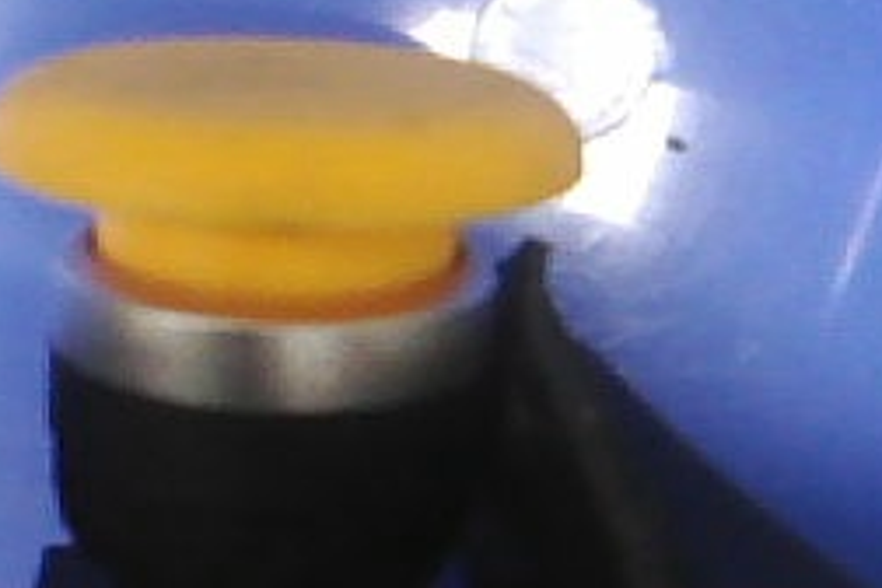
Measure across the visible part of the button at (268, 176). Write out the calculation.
Physical span: about 4.3 cm
Opposite edges: (1, 176), (579, 176)
Apparent span = 579 - 1 = 578 px
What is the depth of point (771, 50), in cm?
14.6
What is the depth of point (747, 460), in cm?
14.7
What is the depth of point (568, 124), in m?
0.139
